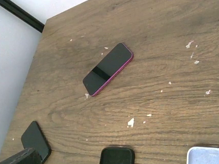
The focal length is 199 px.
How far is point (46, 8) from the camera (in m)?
0.781
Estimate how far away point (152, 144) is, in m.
0.365
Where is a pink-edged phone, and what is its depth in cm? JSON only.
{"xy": [107, 69], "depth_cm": 49.6}
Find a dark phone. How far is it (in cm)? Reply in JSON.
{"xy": [35, 139], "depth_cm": 54.8}
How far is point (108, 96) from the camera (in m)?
0.472
